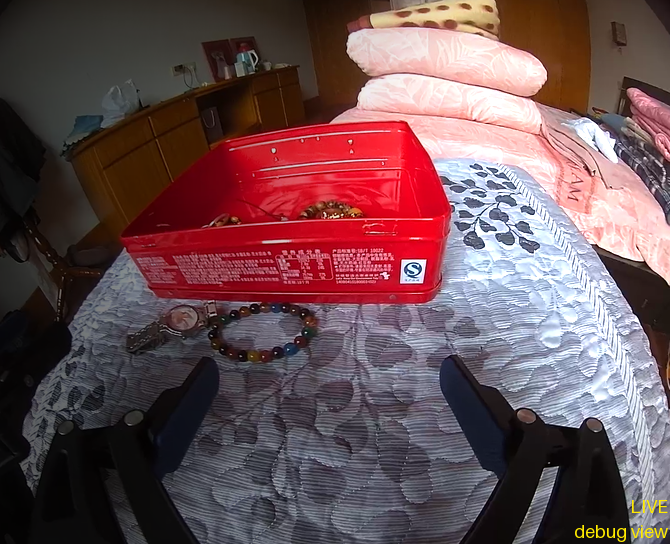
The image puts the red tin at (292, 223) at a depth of 15 cm.
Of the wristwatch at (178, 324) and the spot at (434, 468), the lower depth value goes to the spot at (434, 468).
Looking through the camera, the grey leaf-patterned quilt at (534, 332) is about 15 cm away.
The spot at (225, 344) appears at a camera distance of 17 cm.
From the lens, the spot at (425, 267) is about 16 cm away.
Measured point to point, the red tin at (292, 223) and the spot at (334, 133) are 23 cm apart.
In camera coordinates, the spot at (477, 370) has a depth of 14 cm.
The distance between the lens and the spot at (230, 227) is 16 cm.
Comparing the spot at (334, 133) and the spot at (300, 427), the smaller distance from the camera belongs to the spot at (300, 427).
